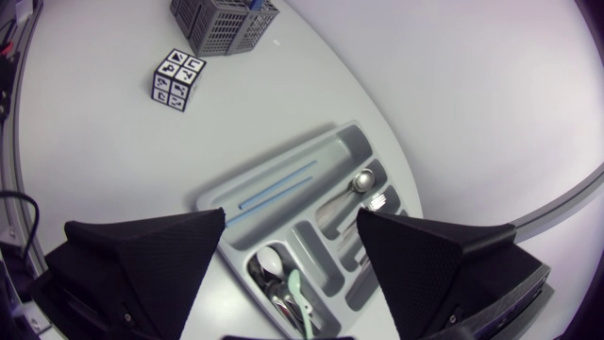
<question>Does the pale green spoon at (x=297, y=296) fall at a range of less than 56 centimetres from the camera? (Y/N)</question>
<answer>Y.</answer>
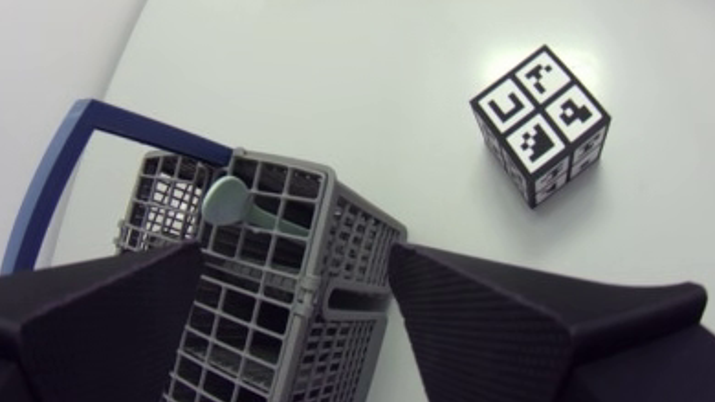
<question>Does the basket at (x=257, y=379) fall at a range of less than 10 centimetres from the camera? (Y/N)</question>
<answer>N.</answer>
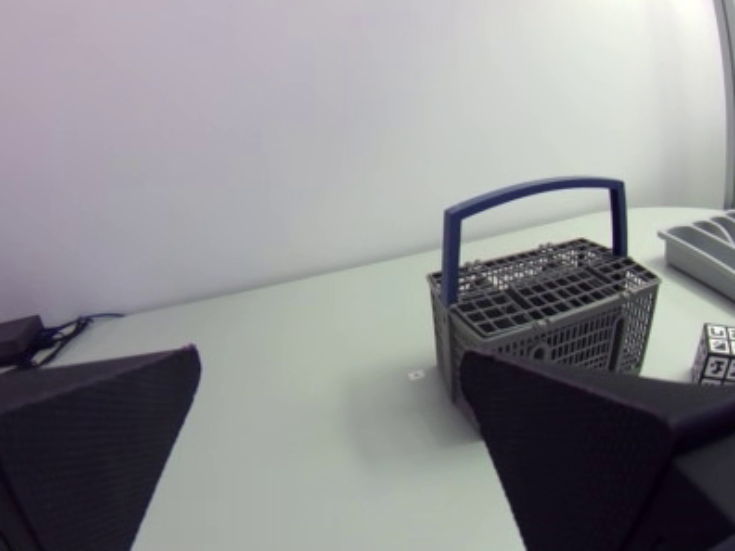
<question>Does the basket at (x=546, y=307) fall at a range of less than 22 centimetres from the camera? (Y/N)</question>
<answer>N.</answer>
